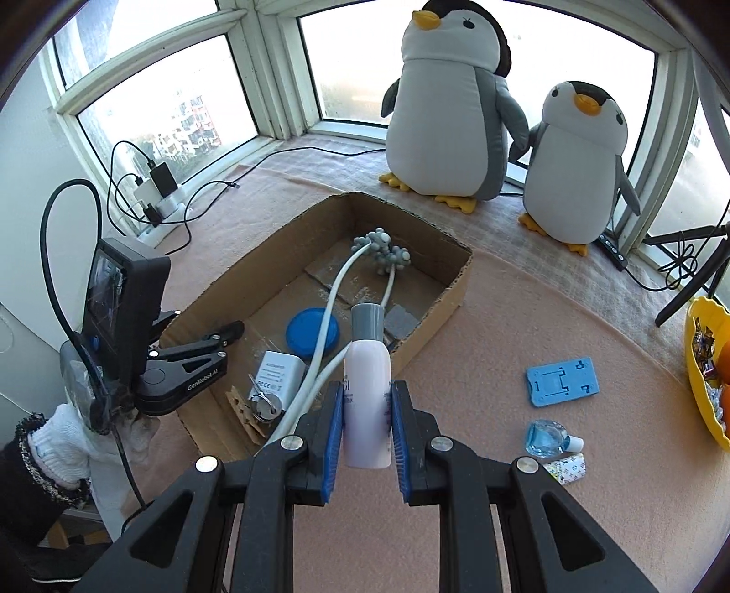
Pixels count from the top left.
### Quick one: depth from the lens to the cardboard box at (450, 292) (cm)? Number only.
20.3

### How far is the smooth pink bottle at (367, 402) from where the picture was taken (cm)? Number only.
10.8

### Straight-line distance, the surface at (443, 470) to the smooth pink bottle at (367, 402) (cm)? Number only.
4.6

